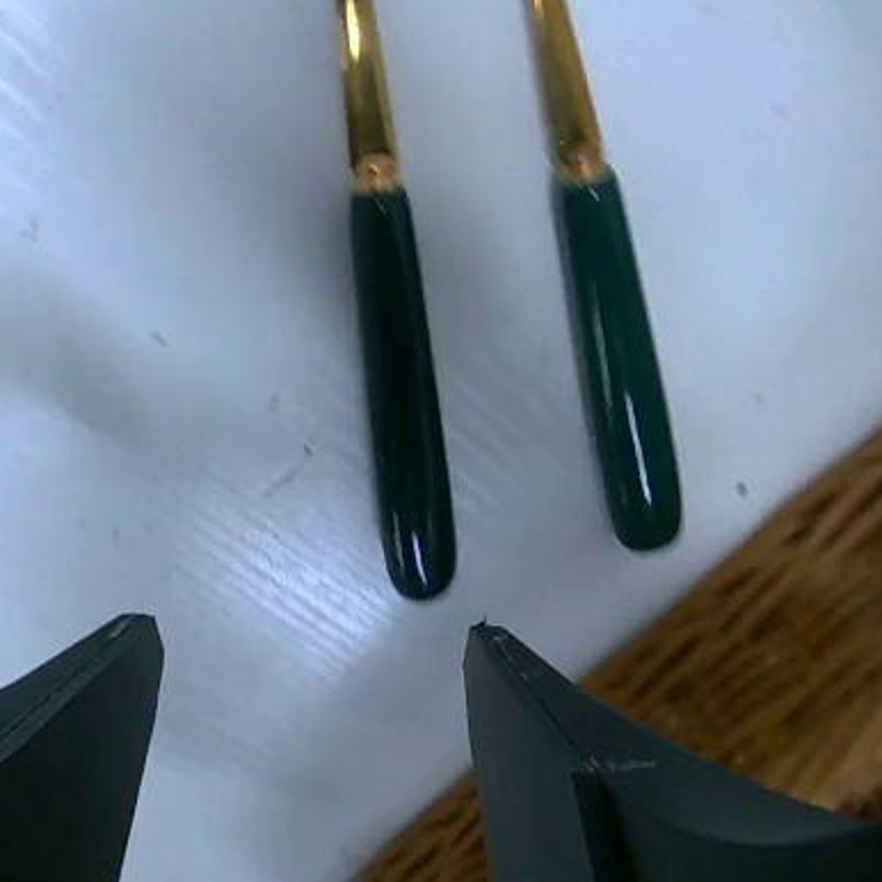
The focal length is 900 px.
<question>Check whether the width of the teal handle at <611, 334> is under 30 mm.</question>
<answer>Yes.</answer>
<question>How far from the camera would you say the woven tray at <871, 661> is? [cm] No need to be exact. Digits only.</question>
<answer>16</answer>
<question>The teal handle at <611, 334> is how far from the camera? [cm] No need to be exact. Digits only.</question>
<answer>16</answer>
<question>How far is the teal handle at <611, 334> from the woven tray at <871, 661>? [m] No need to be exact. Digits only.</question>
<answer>0.08</answer>
